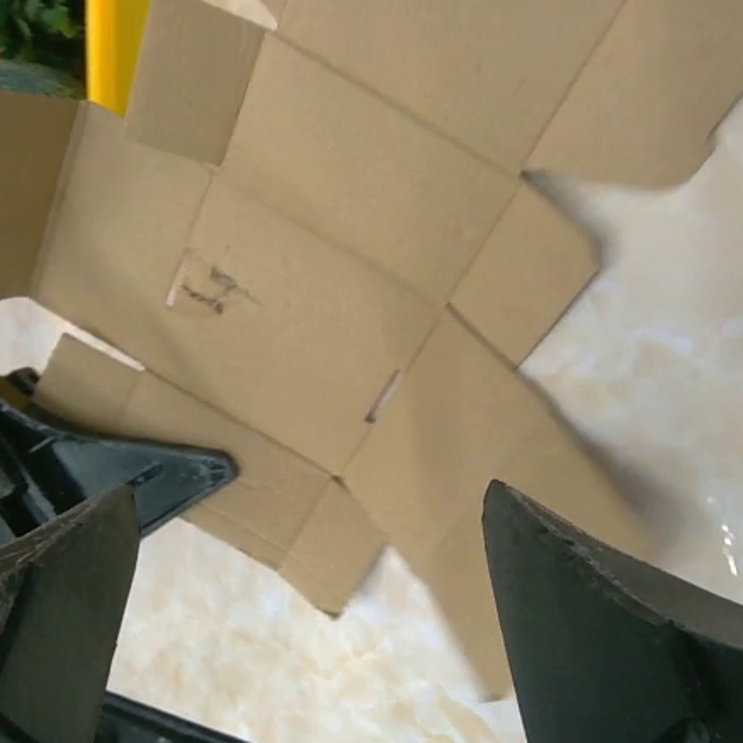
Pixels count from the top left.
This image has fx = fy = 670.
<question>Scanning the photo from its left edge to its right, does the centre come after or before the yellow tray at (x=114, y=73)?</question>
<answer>after</answer>
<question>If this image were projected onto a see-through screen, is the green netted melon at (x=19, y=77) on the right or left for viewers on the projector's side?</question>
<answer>left</answer>
